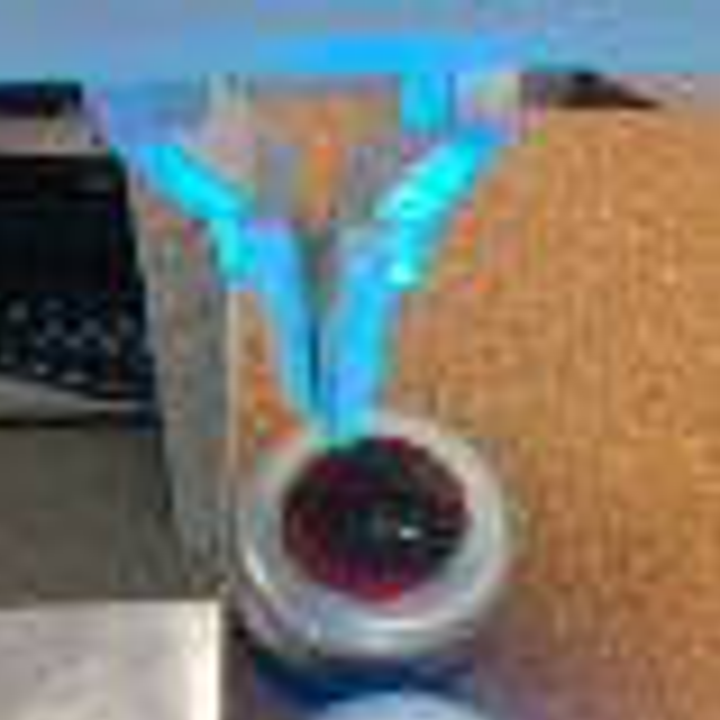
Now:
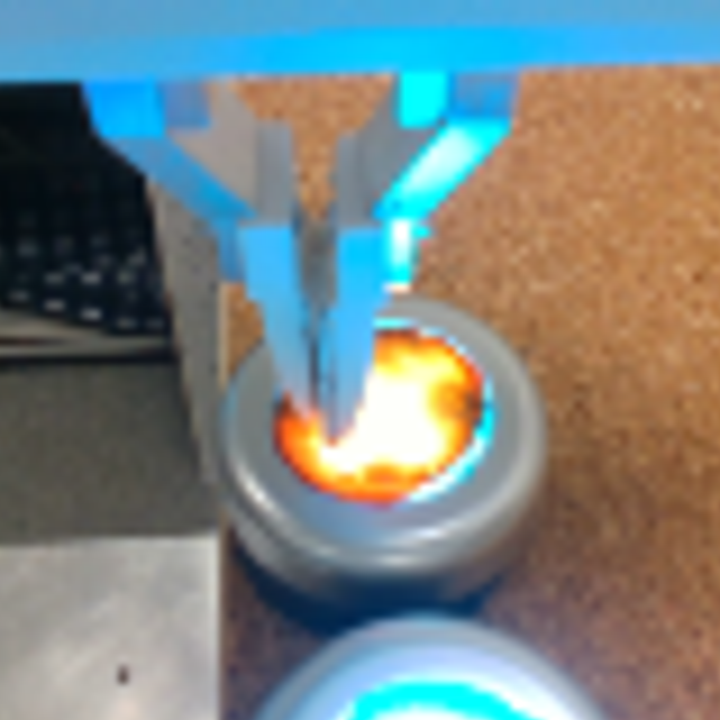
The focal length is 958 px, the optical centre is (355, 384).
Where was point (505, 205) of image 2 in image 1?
[481, 323]
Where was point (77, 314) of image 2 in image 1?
[60, 377]
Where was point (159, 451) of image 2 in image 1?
[136, 515]
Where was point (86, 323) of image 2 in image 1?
[69, 386]
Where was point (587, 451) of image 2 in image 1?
[547, 547]
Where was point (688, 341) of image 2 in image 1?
[635, 451]
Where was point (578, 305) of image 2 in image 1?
[542, 416]
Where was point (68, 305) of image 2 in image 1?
[52, 369]
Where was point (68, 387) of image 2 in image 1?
[48, 449]
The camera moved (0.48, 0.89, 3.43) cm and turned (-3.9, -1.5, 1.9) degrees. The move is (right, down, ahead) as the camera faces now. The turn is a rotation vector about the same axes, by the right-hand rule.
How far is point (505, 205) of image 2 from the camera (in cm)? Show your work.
Same point in image 1: (481, 323)
Lens distortion: small
With the camera's turn undone = (481, 323) rotated by (3.9, 1.5, -1.9) degrees = (504, 252)
Parallax in y = 252 - 205 = 47 px
Pixels from centre = 252 - 384 = -132 px
Depth = (focal length · move down - pixels from centre · move ahead) / parallax = (958 · 0.89 - (-132) · 3.43) / 47 = (852.62 - (-452.76)) / 47 = 1305.38 / 47 = 27.8 cm
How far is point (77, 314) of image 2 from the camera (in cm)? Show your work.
Same point in image 1: (60, 377)
Lens distortion: small
With the camera's turn undone = (60, 377) rotated by (3.9, 1.5, -1.9) degrees = (85, 321)
Parallax in x = 85 - 77 = 8 px, too small to triangulate
Depth by eye ≈ 148.7 cm
